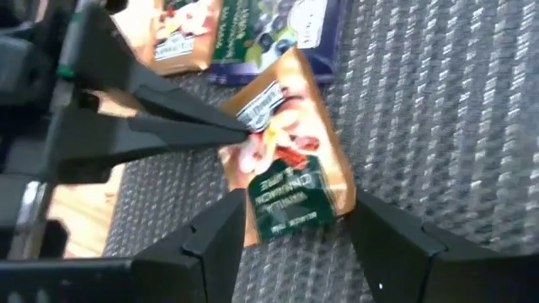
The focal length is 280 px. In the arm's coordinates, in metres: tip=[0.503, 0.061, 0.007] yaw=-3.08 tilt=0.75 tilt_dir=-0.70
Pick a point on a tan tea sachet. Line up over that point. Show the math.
Tan tea sachet: pixel (289, 165)
Where the gripper would land: (303, 198)
Offset right in the image ≈ -0.007 m
Offset up in the image ≈ 0.013 m
Image right, in the arm's axes = (cos(yaw), sin(yaw)) = (cos(-3.08), sin(-3.08)) = (-0.998, -0.062)
Image up, in the arm's axes = (-sin(yaw), cos(yaw)) = (0.062, -0.998)
Move = offset right × image right + offset up × image up = -0.007 × (-0.998, -0.062) + 0.013 × (0.062, -0.998) = (0.008, -0.013) m
Goal = tip + move = (0.503, 0.061) + (0.008, -0.013) = (0.511, 0.048) m
Length of the move = √(0.008² + (-0.013)²) = 0.015 m
Lined up to begin with (within 0.02 m)? 0.015 < 0.02, so yes
